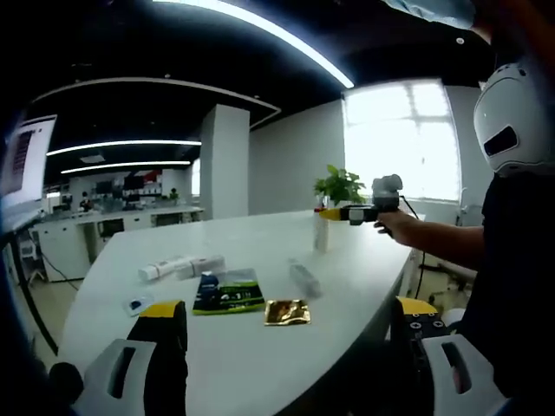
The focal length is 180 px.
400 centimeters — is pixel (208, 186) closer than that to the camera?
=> Yes.
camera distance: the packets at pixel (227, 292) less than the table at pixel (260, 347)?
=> No.
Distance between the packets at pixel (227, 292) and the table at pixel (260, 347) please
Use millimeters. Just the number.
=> 141
